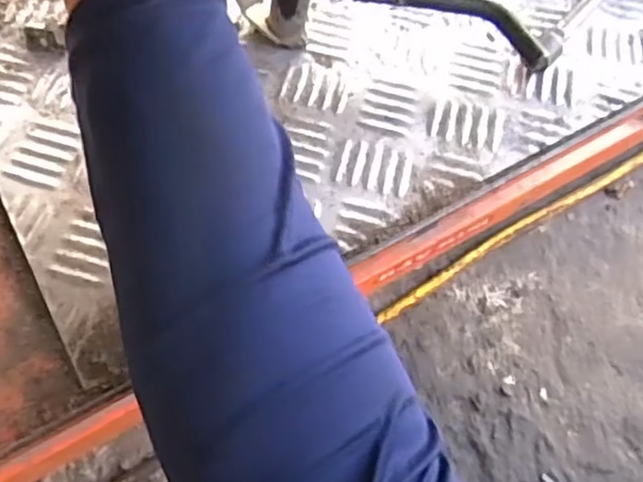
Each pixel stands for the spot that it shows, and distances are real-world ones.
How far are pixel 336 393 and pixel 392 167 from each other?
0.508 feet

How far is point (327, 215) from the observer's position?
0.332 metres

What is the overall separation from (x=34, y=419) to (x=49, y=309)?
0.049 metres

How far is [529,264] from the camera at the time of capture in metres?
0.784

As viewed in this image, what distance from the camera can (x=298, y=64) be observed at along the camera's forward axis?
14.67 inches

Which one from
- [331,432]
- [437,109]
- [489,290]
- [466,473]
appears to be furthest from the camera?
[489,290]

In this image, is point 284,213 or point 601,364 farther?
point 601,364

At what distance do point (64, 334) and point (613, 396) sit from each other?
0.624 m

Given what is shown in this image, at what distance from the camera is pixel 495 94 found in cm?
37.2

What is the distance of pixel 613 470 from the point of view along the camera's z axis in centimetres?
69.0

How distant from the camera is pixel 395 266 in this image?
0.716 meters

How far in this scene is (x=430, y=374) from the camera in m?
0.722

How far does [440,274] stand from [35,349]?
0.540m

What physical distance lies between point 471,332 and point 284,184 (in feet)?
1.798

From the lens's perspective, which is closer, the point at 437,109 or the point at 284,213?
the point at 284,213

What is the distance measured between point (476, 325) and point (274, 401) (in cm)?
55.5

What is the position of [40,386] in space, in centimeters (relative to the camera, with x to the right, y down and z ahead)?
(-12.4, 6.4, 28.4)

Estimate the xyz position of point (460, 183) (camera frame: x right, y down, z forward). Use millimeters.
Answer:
(73, -31, 345)

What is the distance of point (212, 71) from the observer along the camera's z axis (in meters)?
0.232

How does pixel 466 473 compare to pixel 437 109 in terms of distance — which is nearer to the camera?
pixel 437 109

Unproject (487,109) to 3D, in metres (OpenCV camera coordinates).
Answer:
(0.093, -0.075, 0.367)

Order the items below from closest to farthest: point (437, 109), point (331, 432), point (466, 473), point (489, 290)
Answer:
1. point (331, 432)
2. point (437, 109)
3. point (466, 473)
4. point (489, 290)

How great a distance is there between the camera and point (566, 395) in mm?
721
